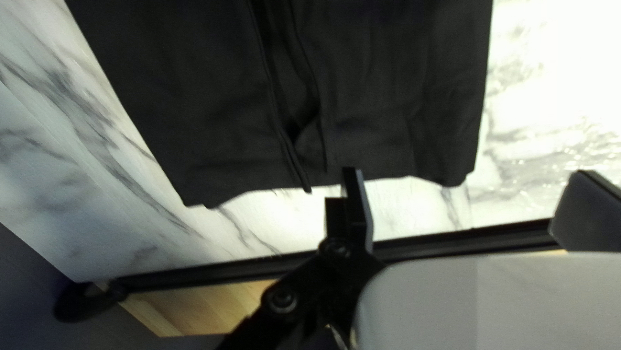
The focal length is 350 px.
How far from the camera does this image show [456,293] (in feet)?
0.24

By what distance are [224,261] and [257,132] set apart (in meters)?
0.18

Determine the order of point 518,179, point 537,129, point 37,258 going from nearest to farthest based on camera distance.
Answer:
point 537,129
point 518,179
point 37,258

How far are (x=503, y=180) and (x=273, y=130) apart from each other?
17.3 cm

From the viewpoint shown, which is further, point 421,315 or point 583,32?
point 583,32

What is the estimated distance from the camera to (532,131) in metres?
0.23

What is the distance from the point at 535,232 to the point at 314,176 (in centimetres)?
18.2

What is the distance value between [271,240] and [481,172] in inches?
7.64

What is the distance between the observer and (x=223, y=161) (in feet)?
0.88

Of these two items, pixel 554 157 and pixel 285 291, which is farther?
pixel 554 157

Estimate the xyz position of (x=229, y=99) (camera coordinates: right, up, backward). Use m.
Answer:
(-0.055, 0.056, -0.234)

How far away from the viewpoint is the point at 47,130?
288 millimetres

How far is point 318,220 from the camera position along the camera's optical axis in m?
0.32

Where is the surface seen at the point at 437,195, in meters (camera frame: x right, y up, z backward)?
(0.099, -0.009, -0.280)

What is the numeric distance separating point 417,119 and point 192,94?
14.8 cm

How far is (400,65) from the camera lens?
0.675ft

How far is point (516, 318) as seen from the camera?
6.9 centimetres

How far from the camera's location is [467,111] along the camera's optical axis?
0.22 meters

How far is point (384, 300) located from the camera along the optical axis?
0.07m

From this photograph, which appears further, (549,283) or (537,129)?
(537,129)

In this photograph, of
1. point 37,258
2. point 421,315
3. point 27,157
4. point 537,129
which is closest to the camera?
point 421,315

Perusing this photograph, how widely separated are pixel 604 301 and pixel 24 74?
0.34 metres

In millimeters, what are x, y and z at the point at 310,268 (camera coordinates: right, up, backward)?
(-1, -25, -107)
